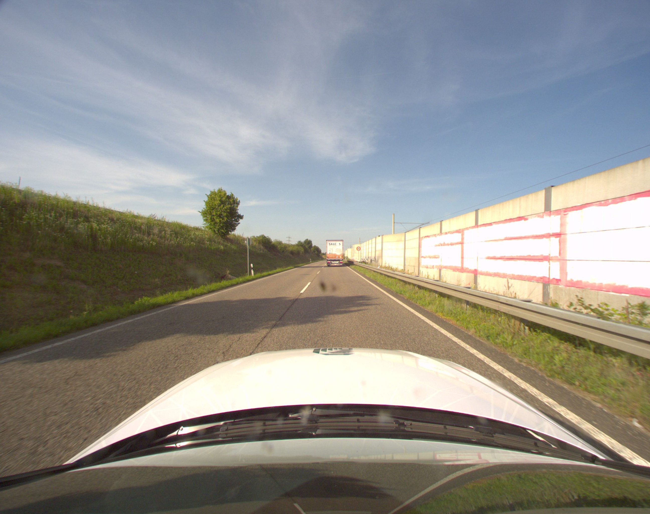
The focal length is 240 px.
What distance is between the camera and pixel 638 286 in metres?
7.26

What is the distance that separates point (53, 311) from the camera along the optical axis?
6997 millimetres

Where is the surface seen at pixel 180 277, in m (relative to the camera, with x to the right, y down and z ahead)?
(-8.39, 1.22, 13.64)

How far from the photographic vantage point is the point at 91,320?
17.9ft

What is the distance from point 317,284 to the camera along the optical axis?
1376 centimetres

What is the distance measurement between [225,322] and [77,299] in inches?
234

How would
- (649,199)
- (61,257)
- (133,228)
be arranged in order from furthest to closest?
(133,228)
(61,257)
(649,199)

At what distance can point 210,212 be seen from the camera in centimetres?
2894

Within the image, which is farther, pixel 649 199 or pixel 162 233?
pixel 162 233

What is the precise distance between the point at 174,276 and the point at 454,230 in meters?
18.6

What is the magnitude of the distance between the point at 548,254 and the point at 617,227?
2555 mm

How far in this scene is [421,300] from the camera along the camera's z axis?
26.0 feet

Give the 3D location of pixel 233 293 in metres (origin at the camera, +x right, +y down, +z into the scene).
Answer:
(-4.13, 1.59, 10.40)

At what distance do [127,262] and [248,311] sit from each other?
28.9 ft

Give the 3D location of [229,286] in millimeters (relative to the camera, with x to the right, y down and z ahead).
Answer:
(-5192, 1589, 12601)

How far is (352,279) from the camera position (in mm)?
16336

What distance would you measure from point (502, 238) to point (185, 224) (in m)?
26.7

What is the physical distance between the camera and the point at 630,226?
294 inches

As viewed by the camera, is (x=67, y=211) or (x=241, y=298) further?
(x=67, y=211)

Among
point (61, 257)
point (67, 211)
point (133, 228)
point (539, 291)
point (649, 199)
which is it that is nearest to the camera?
point (649, 199)

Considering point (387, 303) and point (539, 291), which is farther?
point (539, 291)

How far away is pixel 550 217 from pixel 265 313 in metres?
11.9

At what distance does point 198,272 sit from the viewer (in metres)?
15.8
